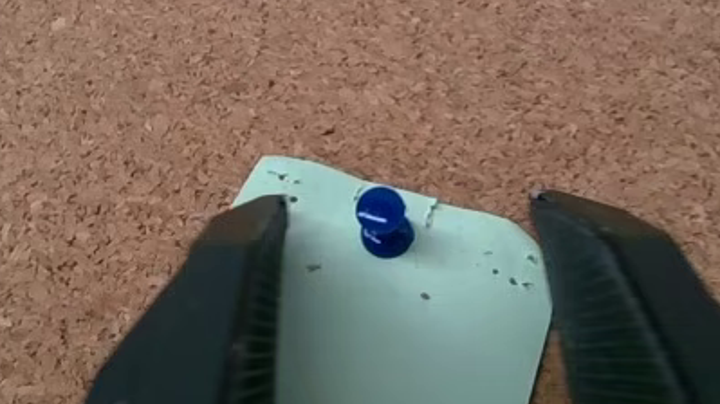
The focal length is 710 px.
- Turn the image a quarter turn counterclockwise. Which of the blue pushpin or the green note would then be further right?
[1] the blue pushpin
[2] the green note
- 2
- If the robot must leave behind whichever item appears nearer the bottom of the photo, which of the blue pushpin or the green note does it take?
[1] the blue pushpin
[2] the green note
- 1
